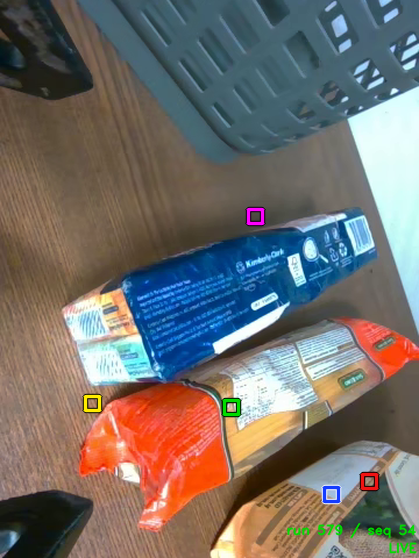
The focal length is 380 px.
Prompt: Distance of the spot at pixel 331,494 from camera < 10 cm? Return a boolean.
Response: false

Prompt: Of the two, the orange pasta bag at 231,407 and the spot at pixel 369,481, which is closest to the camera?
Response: the orange pasta bag at 231,407

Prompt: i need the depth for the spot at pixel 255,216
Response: 36.8 cm

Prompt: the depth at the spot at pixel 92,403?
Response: 22.0 cm

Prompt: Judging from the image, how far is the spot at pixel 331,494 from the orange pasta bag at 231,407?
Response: 10.7 cm

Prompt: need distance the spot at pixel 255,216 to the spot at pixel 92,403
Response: 23.0 cm

